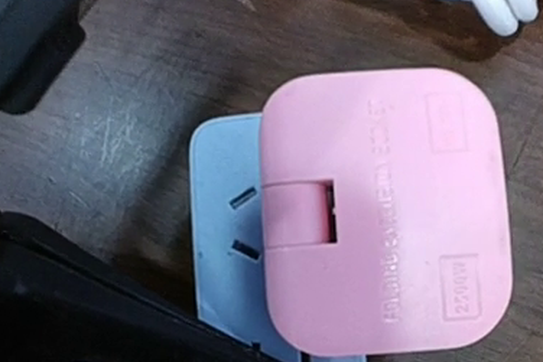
Is the pink adapter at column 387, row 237 less wide than 2.4 centimetres? No
With respect to the pink adapter, is the socket strip on the right or the left as seen in the photo? Left
Image-space vertical direction needed to move the socket strip onto the pink adapter: up or down? Down
